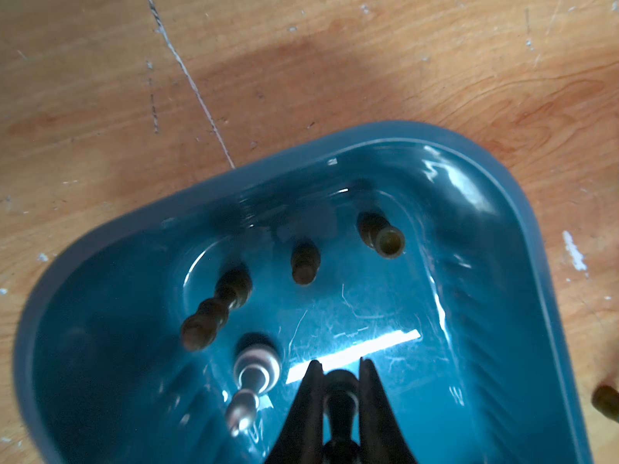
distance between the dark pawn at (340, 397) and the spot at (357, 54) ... 5.6 inches.
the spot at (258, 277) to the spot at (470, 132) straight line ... 5.3 inches.
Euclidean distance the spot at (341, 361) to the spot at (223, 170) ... 4.6 inches.
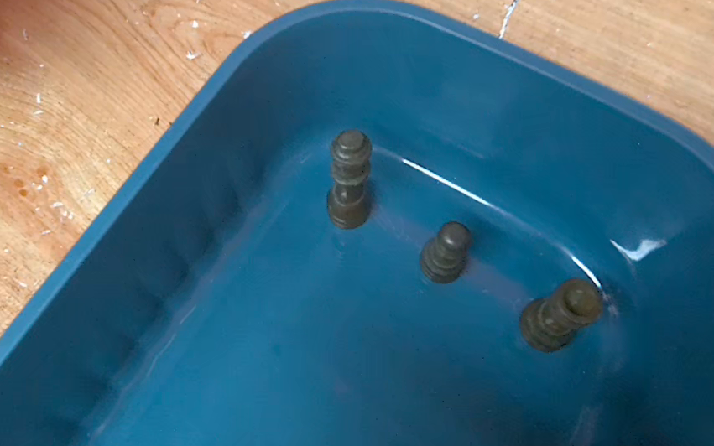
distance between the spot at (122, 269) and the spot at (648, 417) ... 6.5 inches.
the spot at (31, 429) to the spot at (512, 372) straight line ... 6.2 inches.
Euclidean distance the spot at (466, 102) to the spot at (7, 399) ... 6.6 inches.
